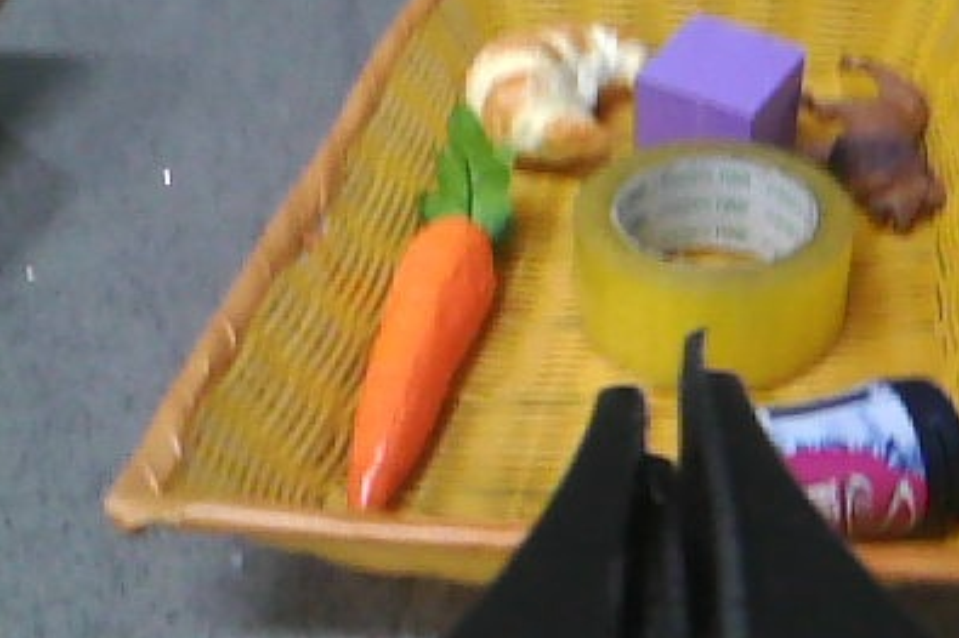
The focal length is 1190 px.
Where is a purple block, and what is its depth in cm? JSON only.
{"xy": [724, 78], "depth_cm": 53.3}
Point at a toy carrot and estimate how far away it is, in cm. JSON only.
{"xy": [445, 277], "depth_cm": 46.3}
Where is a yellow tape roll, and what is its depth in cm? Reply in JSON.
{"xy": [768, 221], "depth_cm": 50.6}
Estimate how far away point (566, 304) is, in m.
0.502
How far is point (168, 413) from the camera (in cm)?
37.1
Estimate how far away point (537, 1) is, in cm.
63.9
